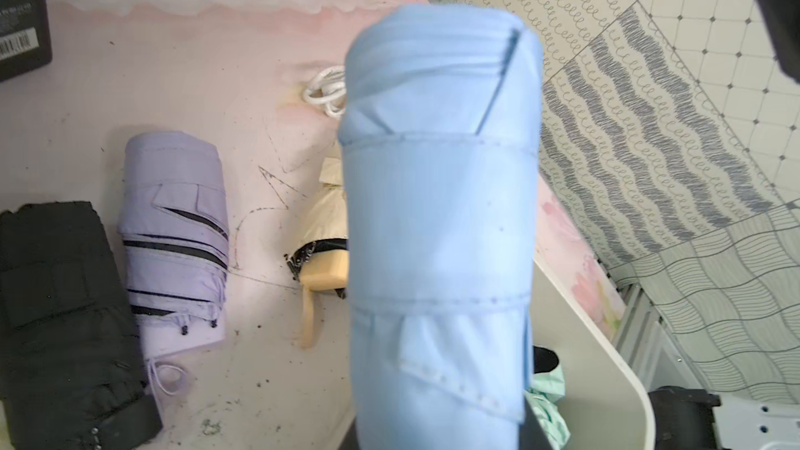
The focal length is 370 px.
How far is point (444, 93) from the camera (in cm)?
6.1
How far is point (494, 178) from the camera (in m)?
0.06
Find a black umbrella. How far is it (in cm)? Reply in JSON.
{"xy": [54, 324], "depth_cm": 21.8}
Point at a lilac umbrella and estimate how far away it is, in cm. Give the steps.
Pixel: (174, 231)
Endpoints: (166, 131), (181, 352)
Size in the image = sqrt((181 - 166)^2 + (352 - 131)^2) = 222 px
True size ≈ 16.1 cm
Distance = focal length * true size / size in the image = 370 * 16.1 / 222 = 26.8 cm
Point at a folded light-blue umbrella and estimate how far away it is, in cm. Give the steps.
Pixel: (437, 237)
Endpoints: (350, 262), (532, 269)
Size in the image = sqrt((532 - 350)^2 + (269 - 262)^2) = 182 px
True size ≈ 3.2 cm
Distance = focal length * true size / size in the image = 370 * 3.2 / 182 = 6.5 cm
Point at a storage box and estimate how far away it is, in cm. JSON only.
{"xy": [608, 352], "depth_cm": 34.3}
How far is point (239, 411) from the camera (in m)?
0.28
